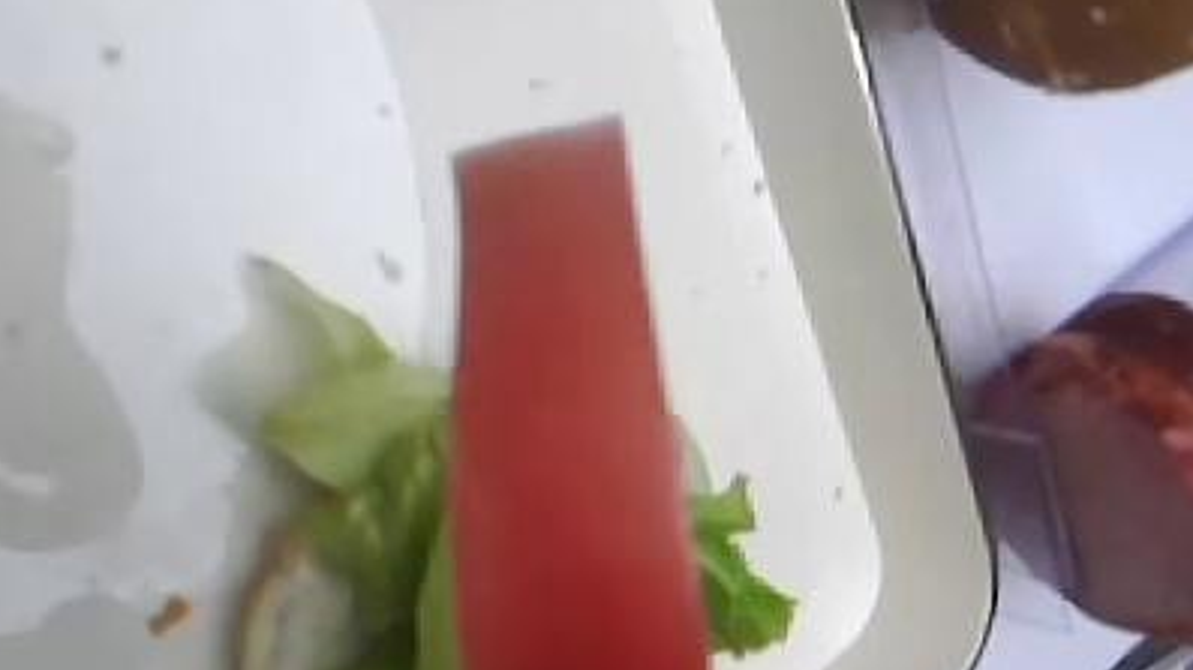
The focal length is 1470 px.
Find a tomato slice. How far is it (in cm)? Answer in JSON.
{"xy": [581, 614], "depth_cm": 10.1}
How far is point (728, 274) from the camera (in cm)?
28.2
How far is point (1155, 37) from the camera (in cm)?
23.7
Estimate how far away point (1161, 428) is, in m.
0.277
